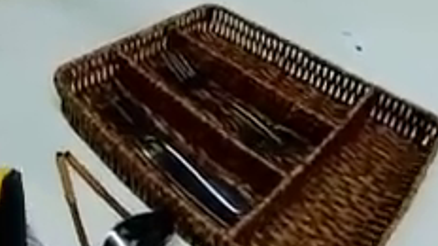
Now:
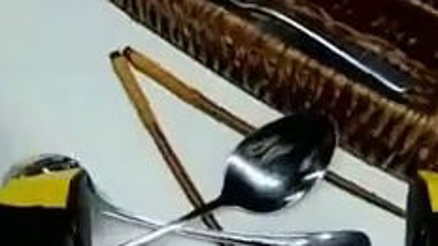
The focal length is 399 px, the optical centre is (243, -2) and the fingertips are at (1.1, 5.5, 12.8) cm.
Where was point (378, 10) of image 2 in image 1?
[234, 155]
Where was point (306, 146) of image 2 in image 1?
[155, 232]
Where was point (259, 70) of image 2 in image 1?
[139, 183]
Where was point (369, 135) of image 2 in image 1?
[194, 232]
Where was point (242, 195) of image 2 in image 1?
out of view
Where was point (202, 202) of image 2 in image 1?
out of view
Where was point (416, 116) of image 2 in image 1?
[216, 226]
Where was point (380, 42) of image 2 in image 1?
[235, 177]
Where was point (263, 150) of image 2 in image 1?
[131, 229]
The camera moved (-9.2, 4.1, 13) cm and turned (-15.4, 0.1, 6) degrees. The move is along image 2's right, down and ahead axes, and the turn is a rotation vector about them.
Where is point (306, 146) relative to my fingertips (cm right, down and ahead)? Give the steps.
In image 1: (155, 232)
Lens distortion: too large to triangulate
Depth ≈ 20.2 cm
Right of the camera ≈ 3.4 cm
Down from the camera ≈ 8.0 cm
Offset = (right, down, depth) − fingertips = (3.4, 8.0, 20.2) − (1.1, 5.5, 12.8) = (2.3, 2.5, 7.4) cm
Between the fingers? no
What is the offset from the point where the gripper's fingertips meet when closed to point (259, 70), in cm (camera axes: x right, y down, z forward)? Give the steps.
In image 1: (139, 183)
Lens distortion: too large to triangulate
Depth ≈ 22.8 cm
Right of the camera = (x − centre x) × depth ÷ focal length = (259 − 243) × 22.8 ÷ 399 = 0.9 cm
Down from the camera = (y − centre y) × depth ÷ focal length = (70 − (-2)) × 22.8 ÷ 399 = 4.1 cm
Offset = (right, down, depth) − fingertips = (0.9, 4.1, 22.8) − (1.1, 5.5, 12.8) = (-0.2, -1.4, 10.0) cm
Between the fingers? no
